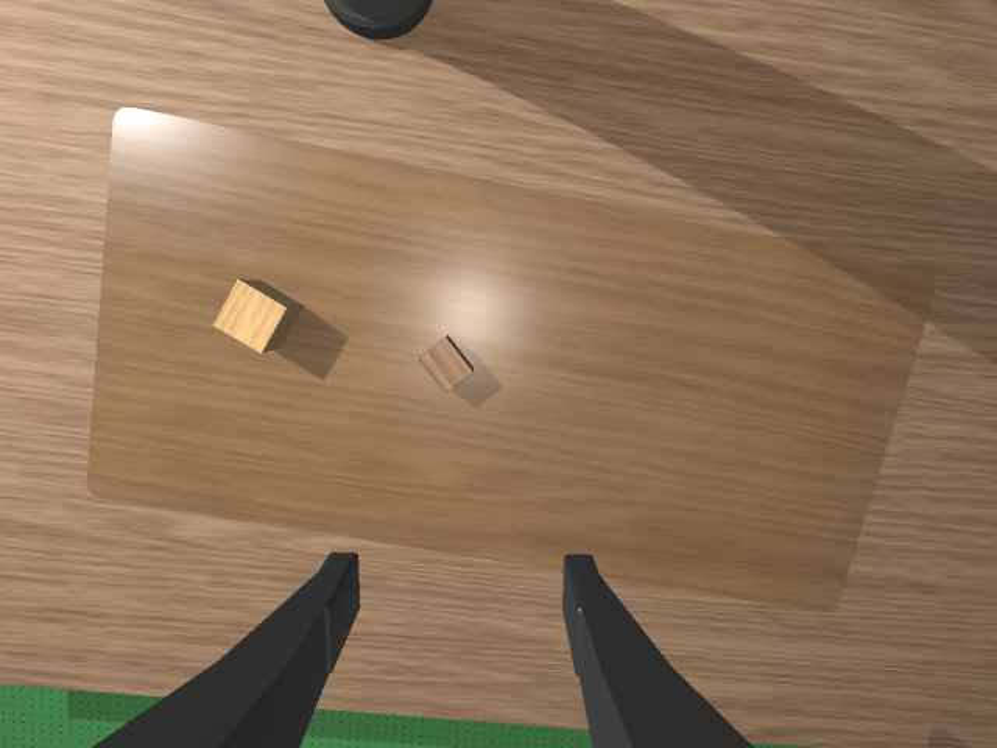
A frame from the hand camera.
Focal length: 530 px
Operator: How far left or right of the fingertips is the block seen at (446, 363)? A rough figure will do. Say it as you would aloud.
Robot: Left by three centimetres.
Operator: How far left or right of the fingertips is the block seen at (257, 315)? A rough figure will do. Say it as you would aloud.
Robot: Left by seventeen centimetres.
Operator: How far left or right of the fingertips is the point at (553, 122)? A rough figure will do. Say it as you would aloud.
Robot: Right by six centimetres.
